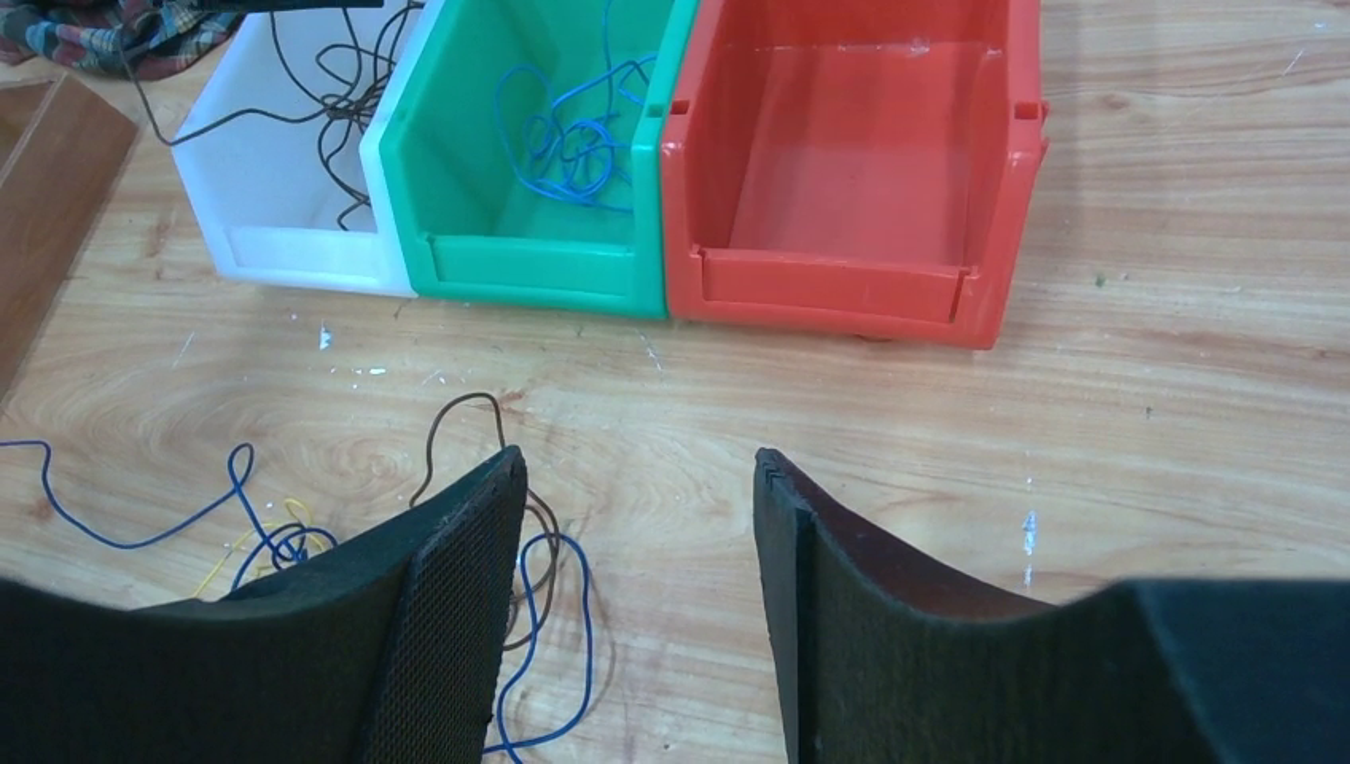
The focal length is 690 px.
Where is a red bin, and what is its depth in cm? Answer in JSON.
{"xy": [855, 142], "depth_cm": 31.2}
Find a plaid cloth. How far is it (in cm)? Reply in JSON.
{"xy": [77, 32], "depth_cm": 48.4}
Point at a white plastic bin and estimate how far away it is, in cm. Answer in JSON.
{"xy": [265, 198], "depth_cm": 35.0}
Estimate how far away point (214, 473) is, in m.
0.335
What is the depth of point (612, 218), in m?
0.331
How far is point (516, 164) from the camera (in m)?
0.349
